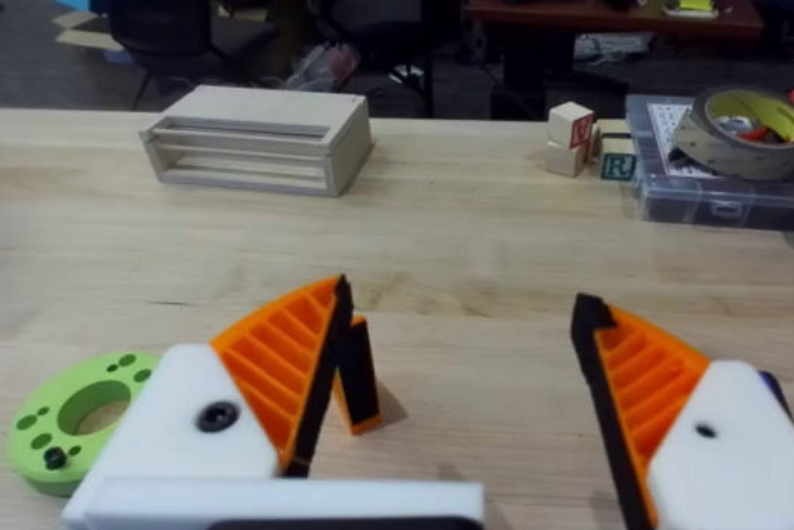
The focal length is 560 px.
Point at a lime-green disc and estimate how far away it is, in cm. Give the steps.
Position in the image: (51, 452)
Edge pixels: (27, 481), (109, 353)
Size in the image = sqrt((109 - 27)^2 + (481 - 353)^2) = 152 px
Real size: about 8.2 cm
Depth = focal length * real size / size in the image = 560 * 8.2 / 152 = 30.2 cm
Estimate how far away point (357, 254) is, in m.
0.454
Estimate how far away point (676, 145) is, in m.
0.492
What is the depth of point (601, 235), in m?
0.471
